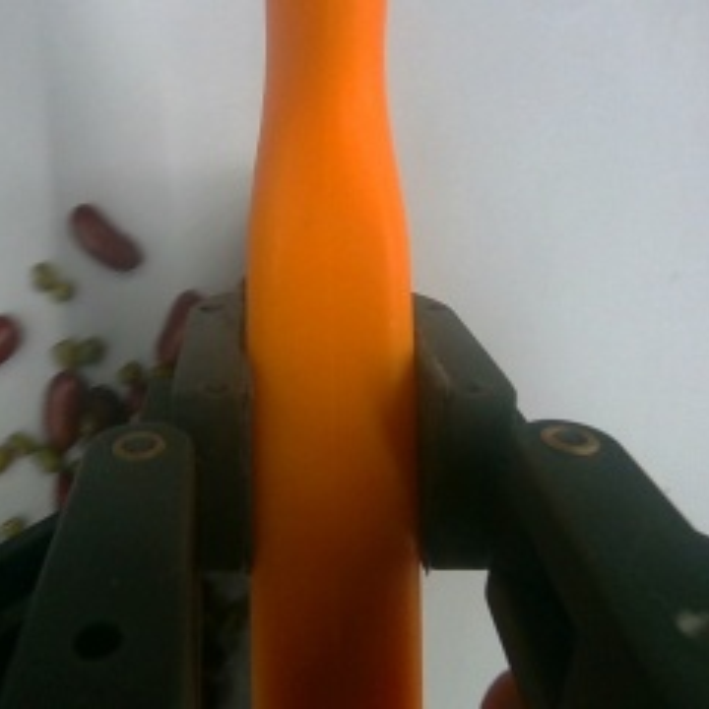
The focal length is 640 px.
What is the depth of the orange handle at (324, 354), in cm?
7.5
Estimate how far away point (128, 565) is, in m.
0.05
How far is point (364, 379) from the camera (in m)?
0.07
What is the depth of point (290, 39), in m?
0.07
